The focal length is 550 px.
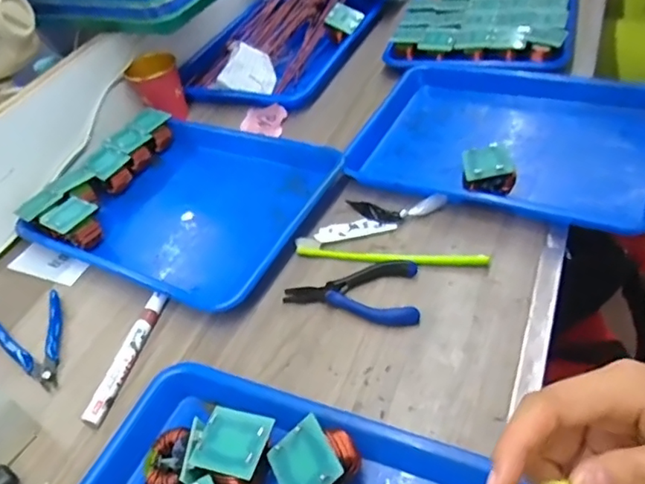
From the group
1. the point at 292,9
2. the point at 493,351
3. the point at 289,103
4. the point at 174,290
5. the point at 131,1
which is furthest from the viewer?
the point at 292,9

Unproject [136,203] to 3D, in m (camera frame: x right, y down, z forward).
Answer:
(-0.236, -0.049, 0.703)

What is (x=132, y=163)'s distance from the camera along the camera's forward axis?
28.21 inches

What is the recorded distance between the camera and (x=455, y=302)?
500mm

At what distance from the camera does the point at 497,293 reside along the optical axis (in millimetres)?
502

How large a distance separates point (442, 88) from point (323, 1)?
1.101ft

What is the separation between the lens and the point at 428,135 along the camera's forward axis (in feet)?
2.287

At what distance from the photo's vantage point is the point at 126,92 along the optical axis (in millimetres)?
786

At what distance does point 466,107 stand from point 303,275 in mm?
348

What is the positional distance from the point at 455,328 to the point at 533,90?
39.0cm

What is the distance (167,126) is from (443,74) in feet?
1.289

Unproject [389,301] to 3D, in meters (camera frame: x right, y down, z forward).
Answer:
(0.064, 0.057, 0.524)

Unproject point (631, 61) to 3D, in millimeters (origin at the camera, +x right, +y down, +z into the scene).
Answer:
(666, -389, 1186)

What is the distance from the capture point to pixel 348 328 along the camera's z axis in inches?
19.53

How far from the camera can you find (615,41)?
117.5 centimetres

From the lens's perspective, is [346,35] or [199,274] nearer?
[199,274]

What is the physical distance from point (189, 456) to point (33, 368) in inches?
9.08

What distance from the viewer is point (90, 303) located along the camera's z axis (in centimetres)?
57.8

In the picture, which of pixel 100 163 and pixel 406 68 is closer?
pixel 100 163

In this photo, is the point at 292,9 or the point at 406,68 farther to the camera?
the point at 292,9

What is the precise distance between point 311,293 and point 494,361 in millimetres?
177

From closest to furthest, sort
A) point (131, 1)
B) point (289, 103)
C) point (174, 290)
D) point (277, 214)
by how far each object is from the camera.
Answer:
point (174, 290), point (277, 214), point (131, 1), point (289, 103)

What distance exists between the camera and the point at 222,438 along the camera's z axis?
15.15 inches
